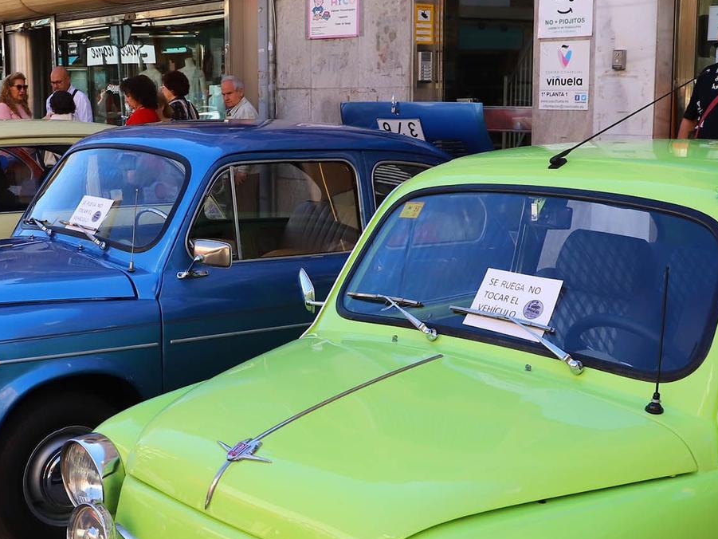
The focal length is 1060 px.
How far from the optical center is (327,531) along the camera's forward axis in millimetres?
2342

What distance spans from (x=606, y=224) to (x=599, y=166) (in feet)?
0.91

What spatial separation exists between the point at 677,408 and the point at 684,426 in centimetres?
7

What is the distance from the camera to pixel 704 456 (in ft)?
8.94

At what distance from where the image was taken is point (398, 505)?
92.6 inches

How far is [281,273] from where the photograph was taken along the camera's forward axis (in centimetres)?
510

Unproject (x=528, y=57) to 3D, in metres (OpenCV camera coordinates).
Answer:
(1.49, -1.90, 9.80)

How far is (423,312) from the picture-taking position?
11.4 feet

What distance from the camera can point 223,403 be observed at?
297 centimetres

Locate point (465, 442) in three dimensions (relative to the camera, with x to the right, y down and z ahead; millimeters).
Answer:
(254, 422, 2638)

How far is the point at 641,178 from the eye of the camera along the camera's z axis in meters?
3.30

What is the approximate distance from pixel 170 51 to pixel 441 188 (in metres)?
10.4

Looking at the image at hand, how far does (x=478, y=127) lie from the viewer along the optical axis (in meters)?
8.02

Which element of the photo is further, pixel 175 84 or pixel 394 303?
pixel 175 84

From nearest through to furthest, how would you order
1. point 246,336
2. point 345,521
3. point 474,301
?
point 345,521, point 474,301, point 246,336

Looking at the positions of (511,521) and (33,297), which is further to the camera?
(33,297)

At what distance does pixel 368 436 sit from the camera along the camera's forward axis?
8.80 feet

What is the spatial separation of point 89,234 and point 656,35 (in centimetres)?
523

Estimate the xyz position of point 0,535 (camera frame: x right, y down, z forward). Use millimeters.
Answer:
(-1570, 1171, 4477)

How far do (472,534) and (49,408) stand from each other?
248cm

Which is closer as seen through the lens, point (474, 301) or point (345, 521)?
point (345, 521)

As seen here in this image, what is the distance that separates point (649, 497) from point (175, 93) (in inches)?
293

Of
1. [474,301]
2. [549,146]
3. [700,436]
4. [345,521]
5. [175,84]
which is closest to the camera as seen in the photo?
[345,521]
